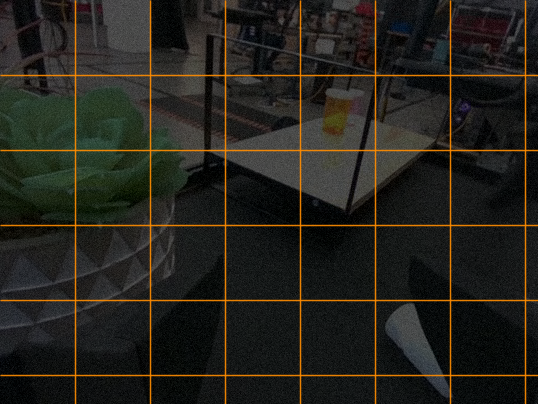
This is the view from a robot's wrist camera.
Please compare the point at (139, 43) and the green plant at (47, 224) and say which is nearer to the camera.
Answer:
green plant at (47, 224)
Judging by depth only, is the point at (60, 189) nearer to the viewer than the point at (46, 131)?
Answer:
Yes
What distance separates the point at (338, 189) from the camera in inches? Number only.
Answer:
15
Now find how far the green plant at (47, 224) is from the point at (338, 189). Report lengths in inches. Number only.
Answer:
12
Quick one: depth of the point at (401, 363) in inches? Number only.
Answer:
10
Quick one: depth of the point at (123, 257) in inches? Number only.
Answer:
6
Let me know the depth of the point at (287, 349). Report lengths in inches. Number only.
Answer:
10
